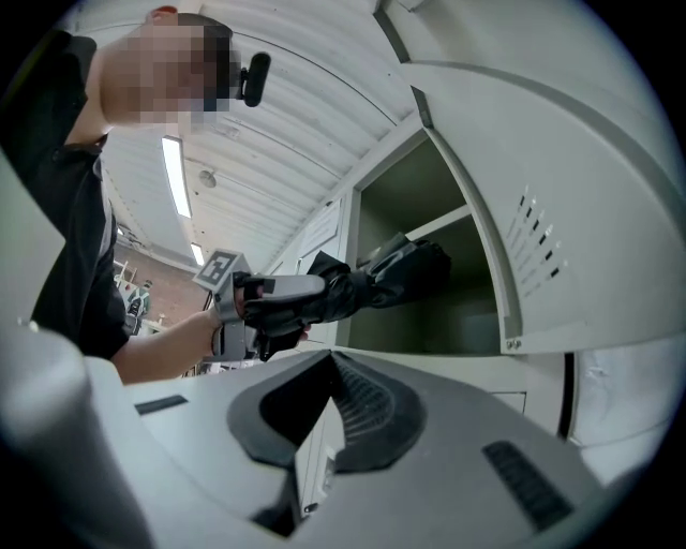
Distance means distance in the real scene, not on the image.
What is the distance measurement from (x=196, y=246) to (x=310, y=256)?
3233mm

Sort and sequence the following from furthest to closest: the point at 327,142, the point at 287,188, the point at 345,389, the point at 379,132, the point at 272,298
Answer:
the point at 287,188 → the point at 327,142 → the point at 379,132 → the point at 272,298 → the point at 345,389

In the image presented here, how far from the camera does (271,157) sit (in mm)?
1350

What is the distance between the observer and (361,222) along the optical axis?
0.417 m

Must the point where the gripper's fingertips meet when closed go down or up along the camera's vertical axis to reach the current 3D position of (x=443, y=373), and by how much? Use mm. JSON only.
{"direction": "down", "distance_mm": 47}

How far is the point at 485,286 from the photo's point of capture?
1.296ft

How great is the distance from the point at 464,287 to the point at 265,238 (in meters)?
2.916

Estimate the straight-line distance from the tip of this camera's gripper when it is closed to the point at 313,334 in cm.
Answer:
26.8

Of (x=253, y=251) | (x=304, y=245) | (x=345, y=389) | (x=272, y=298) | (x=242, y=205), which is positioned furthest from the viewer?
(x=253, y=251)

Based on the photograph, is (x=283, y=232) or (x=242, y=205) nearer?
(x=242, y=205)

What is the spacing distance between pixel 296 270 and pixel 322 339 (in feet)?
1.035

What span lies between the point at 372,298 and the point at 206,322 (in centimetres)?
22.4

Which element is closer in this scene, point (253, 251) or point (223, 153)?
point (223, 153)

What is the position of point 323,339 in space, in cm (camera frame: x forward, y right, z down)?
(31.7, -3.4, 13.8)

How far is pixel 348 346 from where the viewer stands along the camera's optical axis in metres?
0.288

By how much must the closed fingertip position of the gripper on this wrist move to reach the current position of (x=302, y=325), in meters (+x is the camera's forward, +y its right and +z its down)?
(0.091, -0.040, 0.015)

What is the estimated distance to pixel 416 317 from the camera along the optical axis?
489mm

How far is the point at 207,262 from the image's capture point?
203 mm

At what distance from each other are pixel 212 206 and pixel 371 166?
2.620m

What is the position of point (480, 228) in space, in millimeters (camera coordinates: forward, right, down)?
(141, 154, -47)

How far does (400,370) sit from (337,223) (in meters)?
0.418

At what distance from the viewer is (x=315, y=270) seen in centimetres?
21.5

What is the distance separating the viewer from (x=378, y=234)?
1.447 ft

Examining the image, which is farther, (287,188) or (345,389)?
(287,188)

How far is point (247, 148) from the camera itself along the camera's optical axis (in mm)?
1241

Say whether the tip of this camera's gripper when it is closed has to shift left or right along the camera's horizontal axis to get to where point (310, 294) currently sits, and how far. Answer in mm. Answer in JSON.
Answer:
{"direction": "left", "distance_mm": 28}

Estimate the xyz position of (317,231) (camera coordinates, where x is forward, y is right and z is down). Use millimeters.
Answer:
(538, -75, -139)
